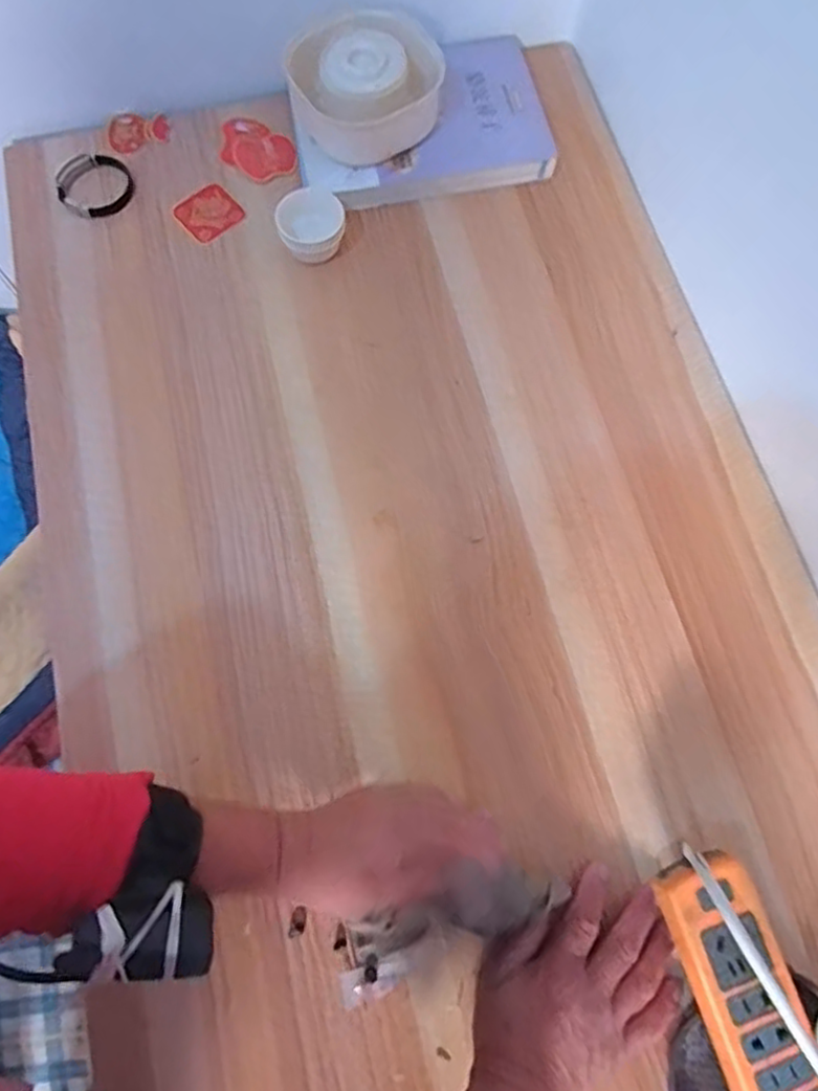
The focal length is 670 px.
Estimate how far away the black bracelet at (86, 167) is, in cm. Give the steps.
Endpoints: (54, 185), (135, 185)
True span ≈ 7.8 cm
Span in pixels = 135 - 54 = 81 px
Depth = focal length × true span / span in pixels = 670 × 7.8 / 81 = 64.5 cm
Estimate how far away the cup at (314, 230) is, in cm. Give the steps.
Endpoints: (309, 186), (309, 264)
True span ≈ 7.0 cm
Span in pixels = 264 - 186 = 78 px
Depth = focal length × true span / span in pixels = 670 × 7.0 / 78 = 60.1 cm
